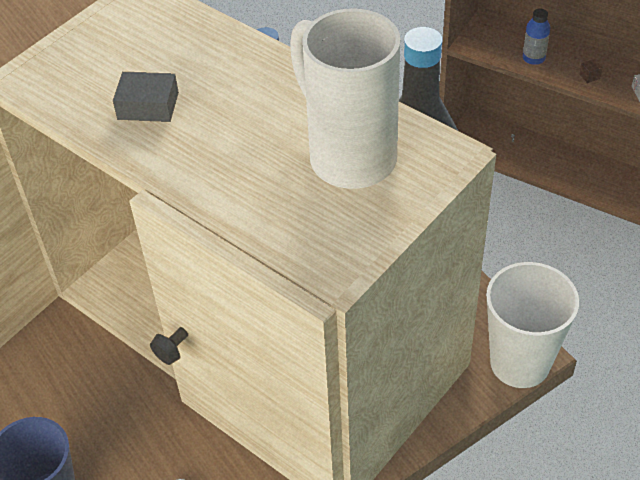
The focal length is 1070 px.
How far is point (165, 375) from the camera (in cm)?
101.5
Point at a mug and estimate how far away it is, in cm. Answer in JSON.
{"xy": [349, 97], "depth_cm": 70.8}
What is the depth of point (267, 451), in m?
0.928
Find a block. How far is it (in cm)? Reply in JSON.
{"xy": [146, 96], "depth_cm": 81.8}
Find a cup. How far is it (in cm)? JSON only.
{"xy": [528, 310], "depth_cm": 99.3}
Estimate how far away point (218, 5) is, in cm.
286.9
